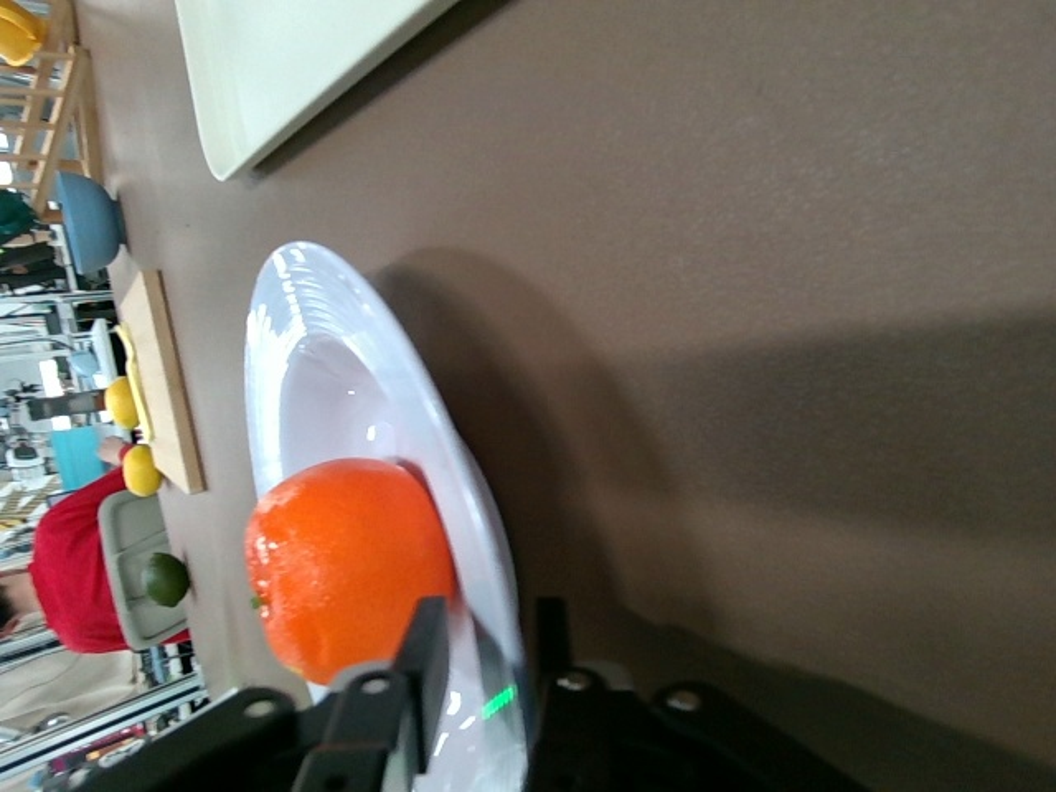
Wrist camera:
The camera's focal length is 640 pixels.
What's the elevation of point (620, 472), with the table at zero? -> about 0 mm
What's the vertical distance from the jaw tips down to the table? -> about 23 mm
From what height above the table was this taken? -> about 99 mm
